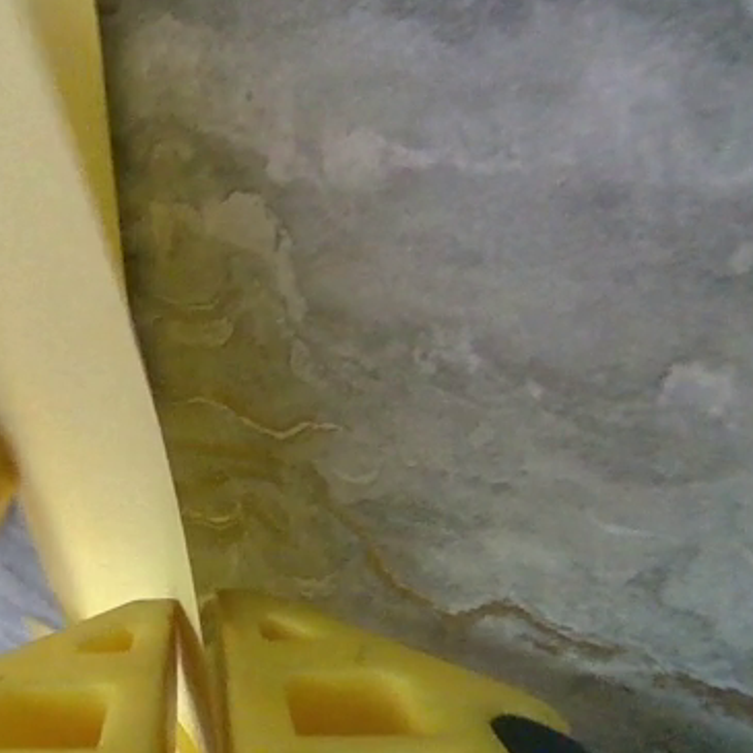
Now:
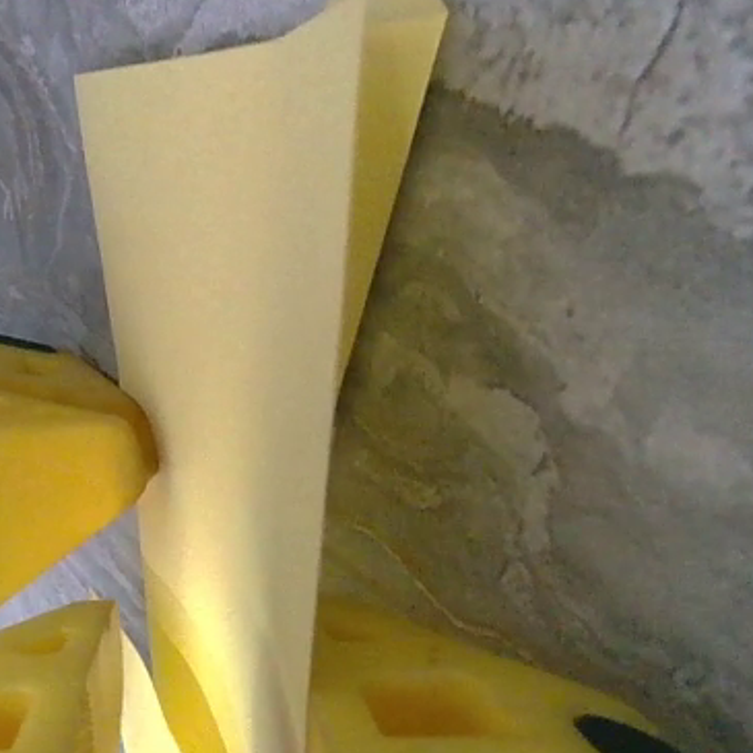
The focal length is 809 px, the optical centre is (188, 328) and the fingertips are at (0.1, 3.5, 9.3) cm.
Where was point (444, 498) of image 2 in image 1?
[233, 322]
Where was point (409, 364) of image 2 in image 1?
[175, 218]
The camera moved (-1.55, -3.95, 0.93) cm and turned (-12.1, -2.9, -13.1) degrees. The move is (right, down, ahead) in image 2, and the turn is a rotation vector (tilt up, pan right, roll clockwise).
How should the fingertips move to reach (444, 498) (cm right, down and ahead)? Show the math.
Match in image 1: (233, 322)
Lens distortion: small
Without the rotation = (233, 322) rotated by (12.1, 2.9, 13.1) degrees = (296, 165)
Disparity in y = 165 − 498 = -333 px
Pixels from centre = 165 − 328 = -163 px
Depth = (focal length × move down − pixels from centre × move ahead) ÷ disparity = (809 × (-3.95) − (-163) × 0.93) ÷ (-333) = (-3195.55 − (-151.59)) ÷ (-333) = -3043.96 ÷ (-333) = 9.1 cm
Right of the camera = (x − centre x) × depth ÷ focal length = (444 − 188) × 9.1 ÷ 809 = 2.9 cm
Down from the camera = (y − centre y) × depth ÷ focal length = (498 − 328) × 9.1 ÷ 809 = 1.9 cm
Offset = (right, down, depth) − fingertips = (2.9, 1.9, 9.1) − (0.1, 3.5, 9.3) = (2.8, -1.6, -0.2) cm
If I closed now, would that point be between the fingertips? maybe
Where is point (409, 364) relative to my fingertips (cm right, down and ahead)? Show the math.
Match in image 1: (175, 218)
Lens distortion: small
Without the rotation = (175, 218) rotated by (12.1, 2.9, 13.1) degrees = (263, 42)
Disparity in y = 42 − 364 = -322 px
Pixels from centre = 42 − 328 = -286 px
Depth = (focal length × move down − pixels from centre × move ahead) ÷ disparity = (809 × (-3.95) − (-286) × 0.93) ÷ (-322) = (-3195.55 − (-265.98)) ÷ (-322) = -2929.57 ÷ (-322) = 9.1 cm
Right of the camera = (x − centre x) × depth ÷ focal length = (409 − 188) × 9.1 ÷ 809 = 2.5 cm
Down from the camera = (y − centre y) × depth ÷ focal length = (364 − 328) × 9.1 ÷ 809 = 0.4 cm
Offset = (right, down, depth) − fingertips = (2.5, 0.4, 9.1) − (0.1, 3.5, 9.3) = (2.4, -3.1, -0.2) cm
If I closed now, would that point be between the fingertips? no
